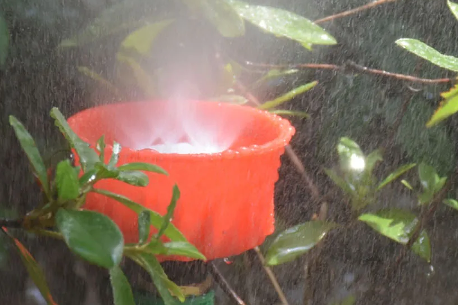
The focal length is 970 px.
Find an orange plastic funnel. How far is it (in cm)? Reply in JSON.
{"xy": [198, 166], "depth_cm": 24.5}
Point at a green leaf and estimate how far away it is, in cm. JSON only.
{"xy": [282, 23], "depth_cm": 29.3}
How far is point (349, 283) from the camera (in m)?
0.400
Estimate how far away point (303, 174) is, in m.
0.366
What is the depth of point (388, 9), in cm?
37.7
